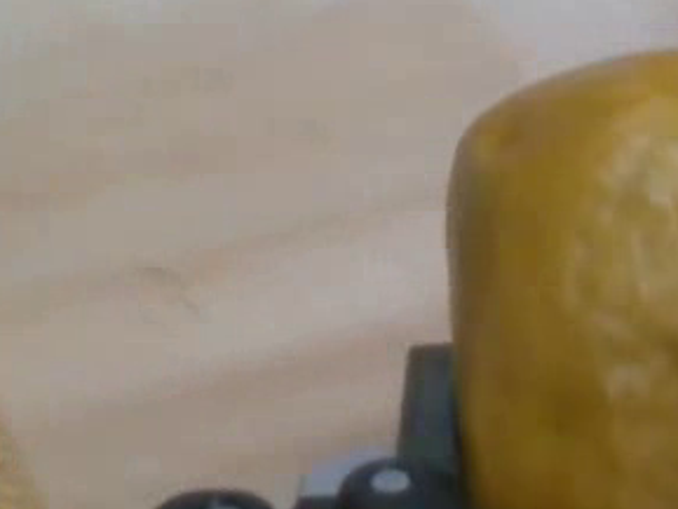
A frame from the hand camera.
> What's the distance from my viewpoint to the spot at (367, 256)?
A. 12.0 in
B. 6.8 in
A
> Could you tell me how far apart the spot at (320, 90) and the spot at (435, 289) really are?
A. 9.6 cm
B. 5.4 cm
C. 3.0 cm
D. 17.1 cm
B
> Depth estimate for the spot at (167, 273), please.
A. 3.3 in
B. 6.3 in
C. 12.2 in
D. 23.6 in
C
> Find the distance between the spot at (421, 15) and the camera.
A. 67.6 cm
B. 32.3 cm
B
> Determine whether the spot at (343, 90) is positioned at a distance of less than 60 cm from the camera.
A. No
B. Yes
B
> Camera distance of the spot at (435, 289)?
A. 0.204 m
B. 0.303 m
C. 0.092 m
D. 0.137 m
B
